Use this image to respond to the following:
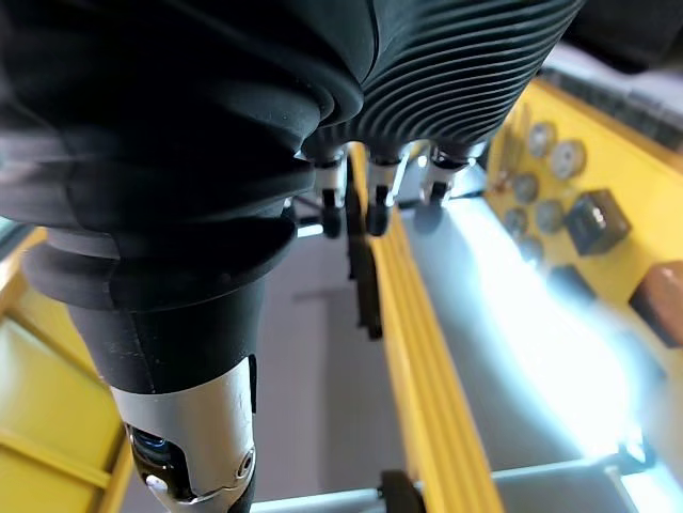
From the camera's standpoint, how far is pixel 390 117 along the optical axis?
0.358ft

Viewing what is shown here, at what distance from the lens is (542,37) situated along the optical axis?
0.262ft

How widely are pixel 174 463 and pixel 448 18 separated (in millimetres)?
124

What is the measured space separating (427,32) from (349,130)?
0.141 ft

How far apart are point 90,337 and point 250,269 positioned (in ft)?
0.121

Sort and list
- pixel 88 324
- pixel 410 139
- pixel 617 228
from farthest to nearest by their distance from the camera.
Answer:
pixel 617 228 → pixel 410 139 → pixel 88 324

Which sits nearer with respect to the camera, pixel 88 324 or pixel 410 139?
pixel 88 324

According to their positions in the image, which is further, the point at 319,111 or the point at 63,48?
the point at 319,111

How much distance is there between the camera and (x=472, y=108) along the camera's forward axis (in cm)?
10.4

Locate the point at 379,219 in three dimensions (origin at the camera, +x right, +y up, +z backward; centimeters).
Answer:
(2.8, 3.1, -19.4)

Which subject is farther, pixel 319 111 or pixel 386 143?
pixel 386 143

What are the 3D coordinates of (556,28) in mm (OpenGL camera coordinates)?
(55, 60, -78)

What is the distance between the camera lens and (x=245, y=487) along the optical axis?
0.099 metres

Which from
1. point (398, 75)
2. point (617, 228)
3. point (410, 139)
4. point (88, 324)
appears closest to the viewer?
point (88, 324)

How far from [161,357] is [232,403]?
25mm

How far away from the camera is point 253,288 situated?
70 mm

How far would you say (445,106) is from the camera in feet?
0.342

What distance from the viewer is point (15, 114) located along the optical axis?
0.131 feet

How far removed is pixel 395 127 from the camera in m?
0.116

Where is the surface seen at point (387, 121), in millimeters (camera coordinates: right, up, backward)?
(19, 52, -112)

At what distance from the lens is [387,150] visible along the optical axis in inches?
5.42

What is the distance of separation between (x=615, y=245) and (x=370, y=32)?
28.83 inches

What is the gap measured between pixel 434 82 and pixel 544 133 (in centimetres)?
82.6
